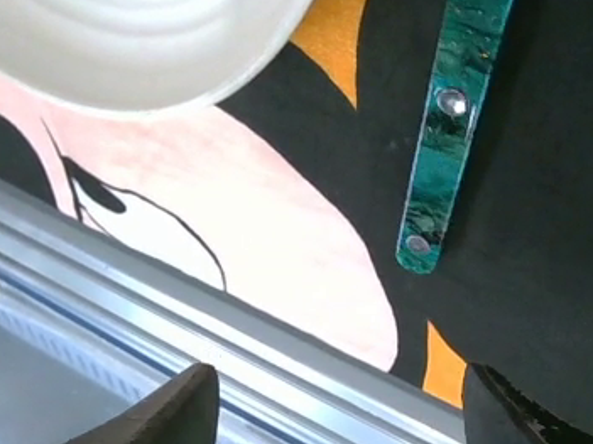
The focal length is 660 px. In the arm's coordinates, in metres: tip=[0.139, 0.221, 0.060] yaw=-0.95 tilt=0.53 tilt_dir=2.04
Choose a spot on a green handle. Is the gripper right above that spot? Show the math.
Green handle: pixel (467, 92)
Where the gripper would land: (424, 256)
Gap right in the image ~ 0.006 m
Gap up in the image ~ 0.051 m
Image right, in the arm's axes = (cos(yaw), sin(yaw)) = (cos(-0.95), sin(-0.95)) = (0.582, -0.813)
Image up, in the arm's axes = (-sin(yaw), cos(yaw)) = (0.813, 0.582)
Move = gap right * image right + gap up * image up = 0.006 * (0.582, -0.813) + 0.051 * (0.813, 0.582) = (0.045, 0.025) m
Goal = tip + move = (0.139, 0.221) + (0.045, 0.025) = (0.184, 0.246) m
Length of the move = sqrt(0.045**2 + 0.025**2) = 0.051 m
Lined up (within 0.02 m)? 0.051 >= 0.02, so no
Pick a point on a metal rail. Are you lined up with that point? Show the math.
Metal rail: pixel (156, 328)
Where the gripper would land: (424, 256)
Gap right in the image ~ -0.133 m
Gap up in the image ~ -0.121 m
Image right, in the arm's axes = (cos(yaw), sin(yaw)) = (cos(-0.95), sin(-0.95)) = (0.582, -0.813)
Image up, in the arm's axes = (-sin(yaw), cos(yaw)) = (0.813, 0.582)
Move = gap right * image right + gap up * image up = -0.133 * (0.582, -0.813) + (-0.121) * (0.813, 0.582) = (-0.176, 0.038) m
Goal = tip + move = (0.139, 0.221) + (-0.176, 0.038) = (-0.037, 0.259) m
Length of the move = sqrt((-0.176)**2 + 0.038**2) = 0.180 m
Lined up (within 0.02 m)? 0.180 >= 0.02, so no
